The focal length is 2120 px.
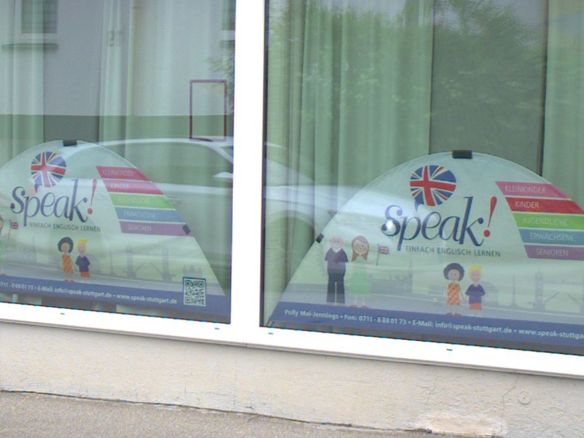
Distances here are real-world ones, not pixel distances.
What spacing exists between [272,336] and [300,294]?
0.27 m

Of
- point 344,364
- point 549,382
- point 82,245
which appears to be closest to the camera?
point 549,382

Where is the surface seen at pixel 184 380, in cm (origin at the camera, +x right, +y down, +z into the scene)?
(-57, 85, 1121)

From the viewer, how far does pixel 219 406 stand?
11.0 meters

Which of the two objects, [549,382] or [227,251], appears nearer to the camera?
[549,382]

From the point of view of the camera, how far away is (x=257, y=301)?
10.9m

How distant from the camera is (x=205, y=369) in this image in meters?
11.1

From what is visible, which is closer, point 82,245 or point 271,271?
point 271,271

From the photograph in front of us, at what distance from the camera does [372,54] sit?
10.7 m

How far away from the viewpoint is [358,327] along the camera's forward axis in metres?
10.6

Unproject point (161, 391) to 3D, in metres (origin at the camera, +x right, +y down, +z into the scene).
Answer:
(-0.69, 0.91, 11.27)

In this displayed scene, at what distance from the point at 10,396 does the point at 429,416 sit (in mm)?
2658

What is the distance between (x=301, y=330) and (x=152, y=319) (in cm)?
103

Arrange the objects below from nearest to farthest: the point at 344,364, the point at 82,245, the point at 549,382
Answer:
the point at 549,382, the point at 344,364, the point at 82,245

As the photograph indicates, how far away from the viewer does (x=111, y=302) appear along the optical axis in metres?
11.5

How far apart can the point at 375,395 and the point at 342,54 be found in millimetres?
1720

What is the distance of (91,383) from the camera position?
1152cm

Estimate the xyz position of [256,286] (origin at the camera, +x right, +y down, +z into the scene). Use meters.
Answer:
(-0.19, 0.35, 10.91)

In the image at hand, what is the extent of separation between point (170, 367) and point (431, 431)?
1.61 m

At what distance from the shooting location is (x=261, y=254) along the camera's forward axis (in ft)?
35.6

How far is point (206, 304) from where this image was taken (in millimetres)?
11234

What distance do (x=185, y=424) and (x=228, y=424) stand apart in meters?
0.23

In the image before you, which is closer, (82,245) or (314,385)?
(314,385)
